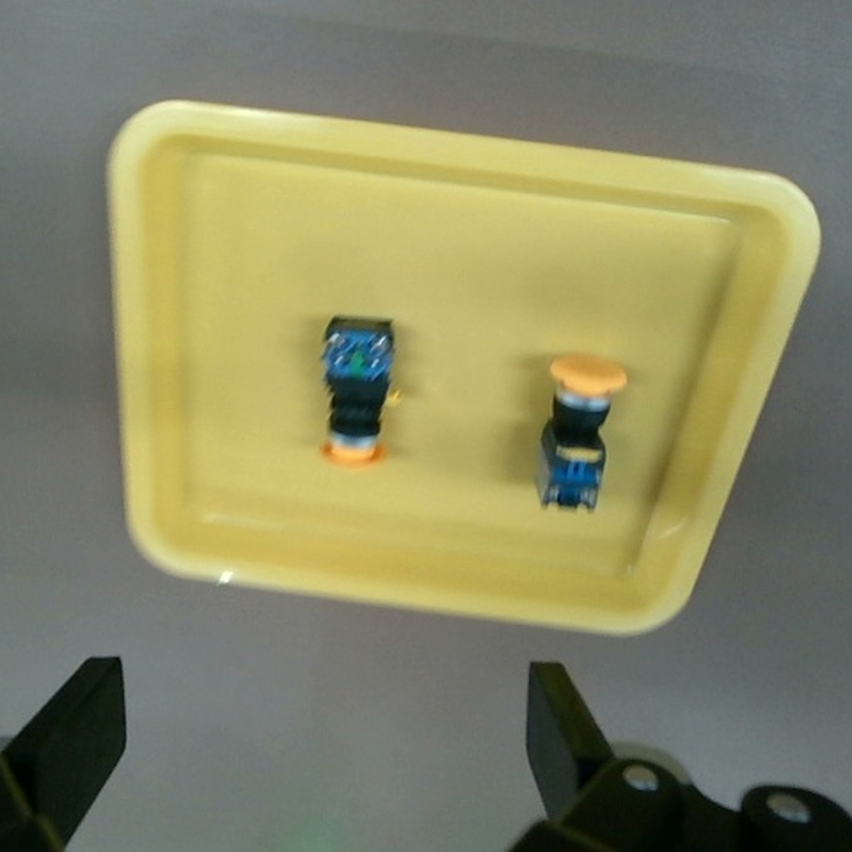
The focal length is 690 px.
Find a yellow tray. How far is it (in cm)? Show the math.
Position in the image: (510, 256)
Opposite edges: (118, 331), (759, 411)
Apparent span = sqrt((759 - 118)^2 + (411 - 331)^2) = 646 px
Physical span: about 33.2 cm
Distance = focal length * physical span / apparent span = 690 * 33.2 / 646 = 35.5 cm
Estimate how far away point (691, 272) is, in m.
0.346
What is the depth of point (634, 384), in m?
0.374
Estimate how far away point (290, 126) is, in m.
0.308
